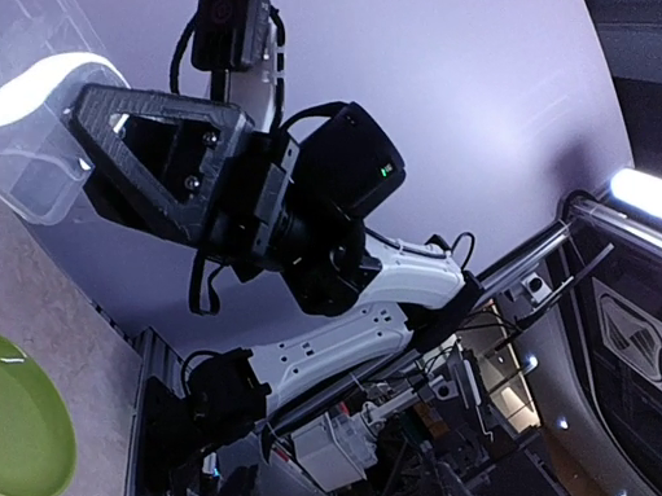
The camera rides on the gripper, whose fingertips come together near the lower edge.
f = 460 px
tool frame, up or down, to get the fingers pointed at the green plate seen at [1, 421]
Down.

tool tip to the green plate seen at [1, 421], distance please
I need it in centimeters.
33.1 cm.

